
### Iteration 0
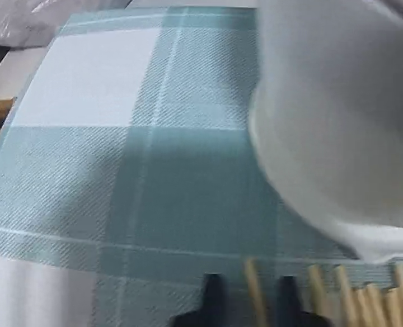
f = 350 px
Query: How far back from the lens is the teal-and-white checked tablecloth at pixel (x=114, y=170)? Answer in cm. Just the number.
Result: 15.5

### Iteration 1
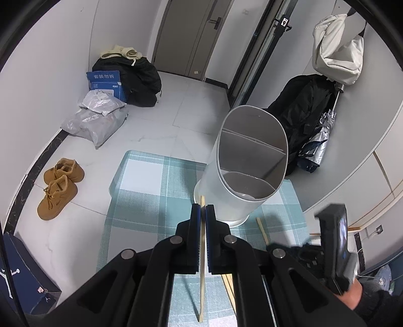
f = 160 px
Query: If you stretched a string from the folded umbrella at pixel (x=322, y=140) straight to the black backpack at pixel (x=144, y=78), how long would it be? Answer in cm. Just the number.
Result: 116.6

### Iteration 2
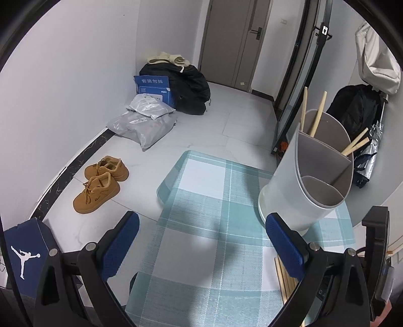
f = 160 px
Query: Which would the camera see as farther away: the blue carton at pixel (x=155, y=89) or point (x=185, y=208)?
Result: blue carton at pixel (x=155, y=89)
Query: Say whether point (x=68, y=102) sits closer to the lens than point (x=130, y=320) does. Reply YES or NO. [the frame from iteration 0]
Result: NO
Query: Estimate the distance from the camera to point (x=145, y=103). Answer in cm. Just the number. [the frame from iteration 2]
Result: 95.9
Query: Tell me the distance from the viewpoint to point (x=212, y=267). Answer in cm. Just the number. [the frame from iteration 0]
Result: 12.8
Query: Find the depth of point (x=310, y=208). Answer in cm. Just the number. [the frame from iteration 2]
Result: 14.9
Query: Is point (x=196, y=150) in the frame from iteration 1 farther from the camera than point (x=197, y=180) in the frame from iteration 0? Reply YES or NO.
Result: YES
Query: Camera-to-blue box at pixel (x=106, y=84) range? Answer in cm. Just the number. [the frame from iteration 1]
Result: 83.4
